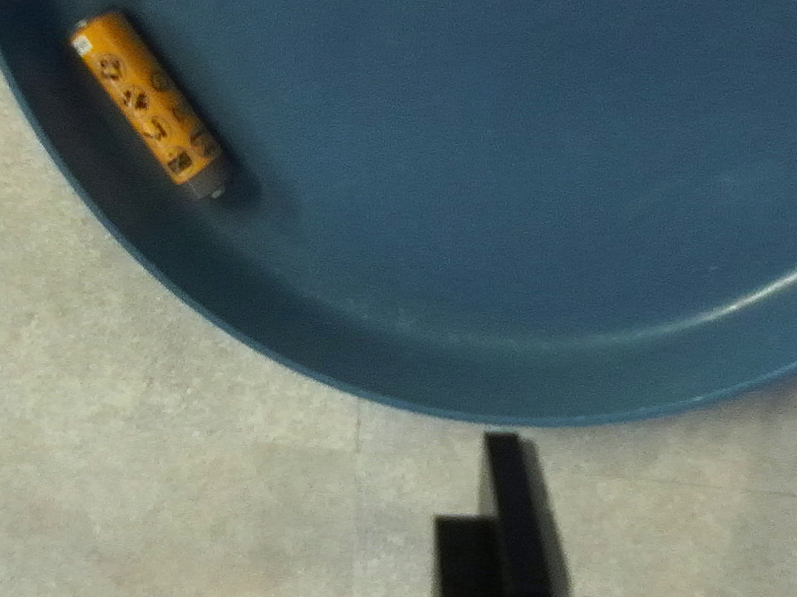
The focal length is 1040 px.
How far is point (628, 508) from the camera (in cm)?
29.9
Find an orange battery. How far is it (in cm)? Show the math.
Position in the image: (116, 56)
Edge pixels: (89, 19), (219, 192)
Size in the image = sqrt((219 - 89)^2 + (192 - 19)^2) = 216 px
Real size: about 4.9 cm
Distance from the camera = focal length * real size / size in the image = 1040 * 4.9 / 216 = 23.6 cm
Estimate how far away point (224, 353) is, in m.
0.295
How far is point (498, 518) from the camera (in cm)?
12.2
